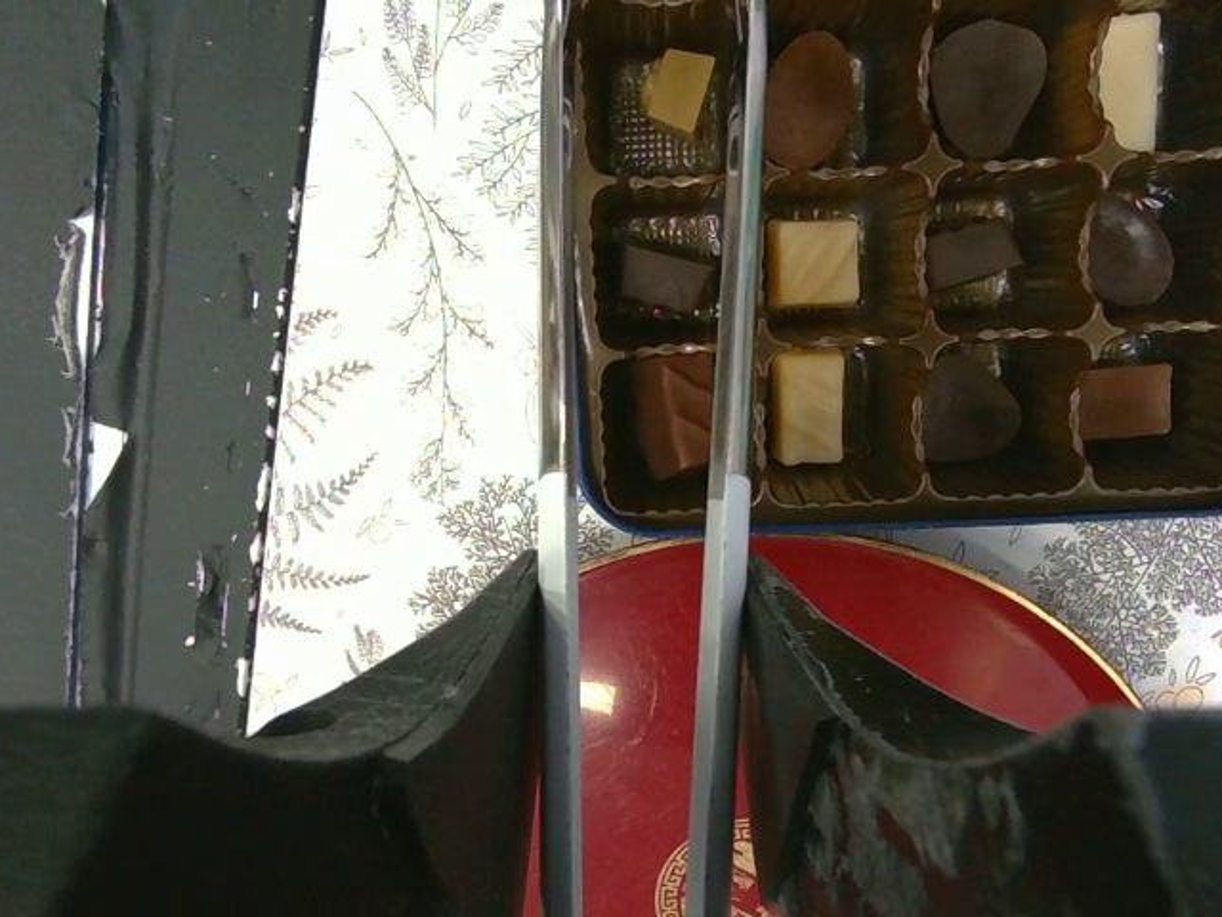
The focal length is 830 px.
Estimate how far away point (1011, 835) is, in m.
0.039
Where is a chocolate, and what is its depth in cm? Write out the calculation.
Pixel: (991, 56)
Opposite edges: (930, 88), (1041, 88)
Size in the image = 1041 - 930 = 111 px
True size ~ 3.0 cm
Depth = focal length * true size / size in the image = 830 * 3.0 / 111 = 22.4 cm
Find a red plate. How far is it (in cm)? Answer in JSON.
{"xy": [951, 625], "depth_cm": 27.5}
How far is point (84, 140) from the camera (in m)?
0.249
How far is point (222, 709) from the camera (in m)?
0.295
